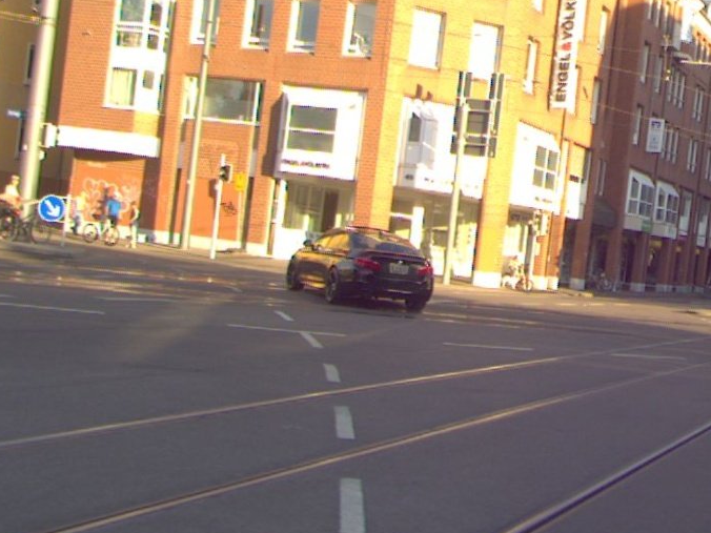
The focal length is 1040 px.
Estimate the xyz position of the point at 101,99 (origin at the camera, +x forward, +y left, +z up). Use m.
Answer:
(44.03, 9.54, 6.28)

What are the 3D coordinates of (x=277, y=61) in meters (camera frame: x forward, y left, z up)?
(41.53, 2.78, 7.54)

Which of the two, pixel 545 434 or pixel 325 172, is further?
pixel 325 172

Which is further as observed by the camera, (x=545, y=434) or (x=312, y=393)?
(x=312, y=393)

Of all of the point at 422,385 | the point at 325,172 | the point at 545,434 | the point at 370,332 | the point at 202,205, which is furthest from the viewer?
the point at 202,205

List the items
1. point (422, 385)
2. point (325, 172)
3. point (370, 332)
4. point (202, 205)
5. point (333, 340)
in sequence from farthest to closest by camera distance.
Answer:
1. point (202, 205)
2. point (325, 172)
3. point (370, 332)
4. point (333, 340)
5. point (422, 385)

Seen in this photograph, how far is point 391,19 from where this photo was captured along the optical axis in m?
39.3

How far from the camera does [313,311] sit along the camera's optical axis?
18.1 m

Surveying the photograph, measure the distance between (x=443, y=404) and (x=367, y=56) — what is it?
3180 cm

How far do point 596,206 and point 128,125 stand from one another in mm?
21845

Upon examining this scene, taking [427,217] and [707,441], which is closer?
[707,441]

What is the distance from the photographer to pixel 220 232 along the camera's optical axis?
4249cm

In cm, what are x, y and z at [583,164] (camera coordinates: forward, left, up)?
(4830, -1071, 466)

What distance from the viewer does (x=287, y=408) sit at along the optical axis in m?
8.62

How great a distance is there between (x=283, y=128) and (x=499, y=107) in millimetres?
9058

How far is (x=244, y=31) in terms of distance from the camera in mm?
42471

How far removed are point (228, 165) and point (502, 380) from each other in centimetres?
2747

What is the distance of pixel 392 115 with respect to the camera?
129 feet

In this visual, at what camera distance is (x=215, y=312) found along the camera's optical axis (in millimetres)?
15785

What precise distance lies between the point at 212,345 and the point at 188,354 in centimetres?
99

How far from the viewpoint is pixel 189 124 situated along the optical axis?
43.3 m

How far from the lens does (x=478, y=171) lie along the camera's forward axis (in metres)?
40.2

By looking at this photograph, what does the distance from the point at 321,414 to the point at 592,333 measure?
12.0 m
